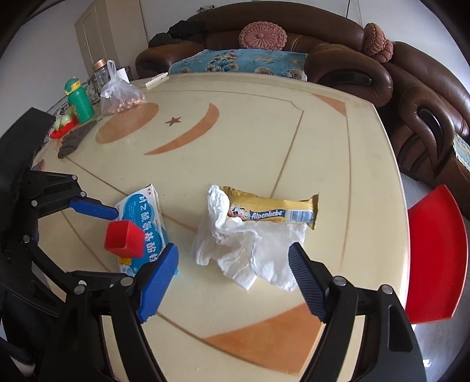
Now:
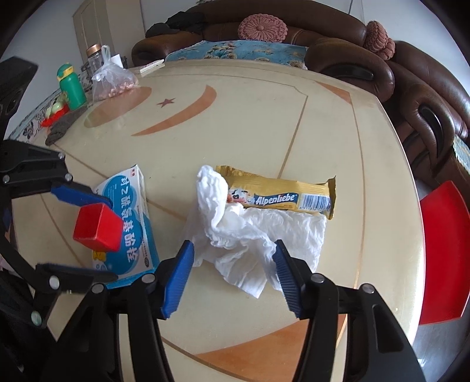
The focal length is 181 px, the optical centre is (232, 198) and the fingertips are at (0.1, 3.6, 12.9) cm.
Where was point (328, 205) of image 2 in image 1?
[311, 218]
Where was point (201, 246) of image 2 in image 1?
[209, 248]
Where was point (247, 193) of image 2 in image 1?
[244, 210]
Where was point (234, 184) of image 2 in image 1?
[234, 202]
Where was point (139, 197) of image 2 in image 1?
[157, 212]
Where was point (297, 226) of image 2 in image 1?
[284, 235]
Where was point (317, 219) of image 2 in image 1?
[301, 229]
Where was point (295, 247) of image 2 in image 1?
[282, 251]
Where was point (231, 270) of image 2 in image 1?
[230, 267]
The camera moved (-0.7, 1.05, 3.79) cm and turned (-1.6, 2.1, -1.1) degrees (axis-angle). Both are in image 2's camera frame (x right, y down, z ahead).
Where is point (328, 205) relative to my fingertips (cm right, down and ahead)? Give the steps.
In image 1: (311, 218)
Lens distortion: too large to triangulate
Estimated depth ≈ 13.6 cm
Right of the camera ≈ 8.0 cm
Down from the camera ≈ 0.6 cm
Offset = (right, down, depth) − fingertips = (8.0, 0.6, 13.6) − (0.1, 3.6, 12.9) = (7.9, -3.0, 0.7) cm
If I closed now, would that point be between the fingertips? no
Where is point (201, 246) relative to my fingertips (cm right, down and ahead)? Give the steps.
In image 1: (209, 248)
Lens distortion: small
Corrected for the turn = (209, 248) rotated by (1.6, -2.1, 1.1) degrees = (202, 242)
Parallax in y = 242 − 246 = -4 px, too small to triangulate
Estimated depth ≈ 11.9 cm
Right of the camera ≈ -2.1 cm
Down from the camera ≈ 3.3 cm
Offset = (right, down, depth) − fingertips = (-2.1, 3.3, 11.9) − (0.1, 3.6, 12.9) = (-2.2, -0.3, -1.0) cm
If I closed now, would that point be between the fingertips? maybe
